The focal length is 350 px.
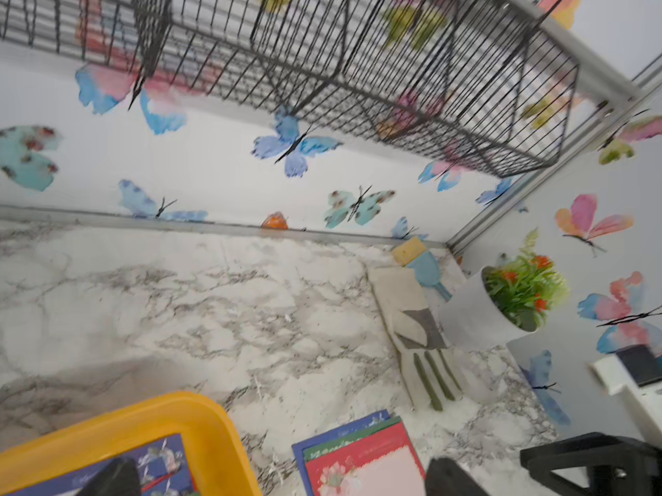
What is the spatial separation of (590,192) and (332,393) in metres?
0.636

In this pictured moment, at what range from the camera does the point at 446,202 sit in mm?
806

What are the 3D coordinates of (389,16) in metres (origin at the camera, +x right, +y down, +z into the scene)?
(0.057, -0.229, 0.403)

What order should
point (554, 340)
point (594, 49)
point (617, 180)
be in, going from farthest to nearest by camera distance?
point (554, 340) > point (617, 180) > point (594, 49)

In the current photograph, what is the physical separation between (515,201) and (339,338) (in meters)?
0.544

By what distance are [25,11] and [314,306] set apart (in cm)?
45.6

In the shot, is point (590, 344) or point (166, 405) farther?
point (590, 344)

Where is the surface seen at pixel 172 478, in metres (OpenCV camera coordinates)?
(-0.152, 0.207, 0.303)

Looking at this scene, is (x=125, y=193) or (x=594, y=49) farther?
(x=594, y=49)

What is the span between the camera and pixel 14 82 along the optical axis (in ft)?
0.987

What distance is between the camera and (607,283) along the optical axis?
738mm

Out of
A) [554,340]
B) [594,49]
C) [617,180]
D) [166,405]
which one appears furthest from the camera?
[554,340]

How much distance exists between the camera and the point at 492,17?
45.5 cm

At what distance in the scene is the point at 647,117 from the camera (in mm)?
713

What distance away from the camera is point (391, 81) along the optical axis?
45.4 cm

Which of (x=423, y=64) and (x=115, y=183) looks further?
(x=423, y=64)

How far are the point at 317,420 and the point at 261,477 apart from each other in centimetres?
10.2

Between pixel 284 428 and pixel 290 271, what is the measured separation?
23.4 cm

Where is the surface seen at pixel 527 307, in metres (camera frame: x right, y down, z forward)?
(0.311, 0.094, 0.620)

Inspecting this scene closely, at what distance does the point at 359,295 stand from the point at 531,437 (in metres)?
0.389

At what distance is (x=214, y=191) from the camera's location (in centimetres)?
50.7

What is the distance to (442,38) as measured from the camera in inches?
17.92

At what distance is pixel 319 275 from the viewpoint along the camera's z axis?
609 millimetres
